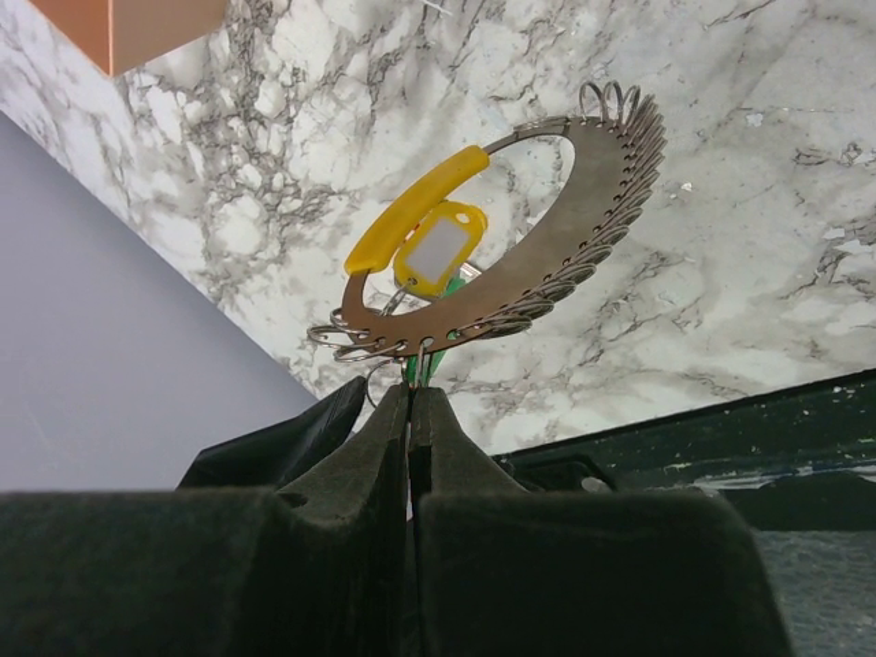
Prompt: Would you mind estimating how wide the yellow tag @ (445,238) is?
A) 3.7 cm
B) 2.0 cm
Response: B

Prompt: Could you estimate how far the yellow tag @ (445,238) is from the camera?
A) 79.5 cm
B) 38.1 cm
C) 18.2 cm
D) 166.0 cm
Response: C

